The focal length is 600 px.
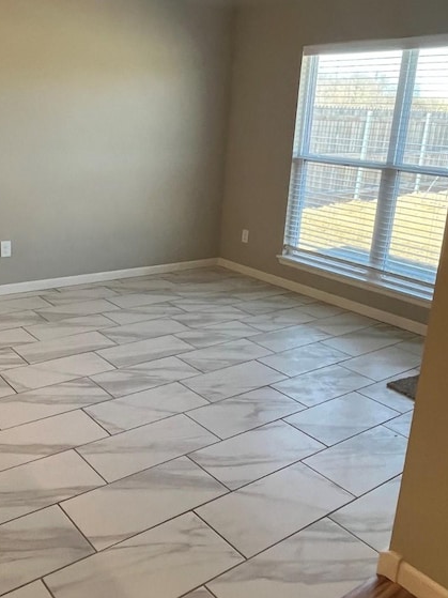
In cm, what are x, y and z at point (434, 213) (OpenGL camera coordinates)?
(138, 57, -403)

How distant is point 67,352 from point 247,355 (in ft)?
3.46

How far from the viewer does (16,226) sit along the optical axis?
14.1ft

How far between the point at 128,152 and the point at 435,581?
3.84m

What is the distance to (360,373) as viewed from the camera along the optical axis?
3.50 meters

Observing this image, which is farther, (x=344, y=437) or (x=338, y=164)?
(x=338, y=164)

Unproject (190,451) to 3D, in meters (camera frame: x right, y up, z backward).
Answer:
(-0.14, -0.63, -2.53)

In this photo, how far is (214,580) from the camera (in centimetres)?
187

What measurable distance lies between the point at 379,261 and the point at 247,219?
1380 mm

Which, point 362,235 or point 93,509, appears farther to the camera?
point 362,235

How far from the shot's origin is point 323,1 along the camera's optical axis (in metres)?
4.37

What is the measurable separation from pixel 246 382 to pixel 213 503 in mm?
1081

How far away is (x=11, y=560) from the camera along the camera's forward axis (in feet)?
6.07

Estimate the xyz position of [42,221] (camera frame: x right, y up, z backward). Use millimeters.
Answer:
(-1375, 582, -4438)

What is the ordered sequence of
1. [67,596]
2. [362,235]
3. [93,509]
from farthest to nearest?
[362,235] → [93,509] → [67,596]

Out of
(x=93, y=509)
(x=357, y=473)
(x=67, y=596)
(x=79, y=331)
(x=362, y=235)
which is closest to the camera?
(x=67, y=596)

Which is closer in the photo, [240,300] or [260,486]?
[260,486]

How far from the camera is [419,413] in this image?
67.7 inches

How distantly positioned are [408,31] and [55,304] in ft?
9.90

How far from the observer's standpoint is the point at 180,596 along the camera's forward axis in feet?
5.89

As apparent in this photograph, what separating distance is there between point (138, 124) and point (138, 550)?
3.60 m

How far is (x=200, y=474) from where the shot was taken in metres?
2.39

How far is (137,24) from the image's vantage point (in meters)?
4.51
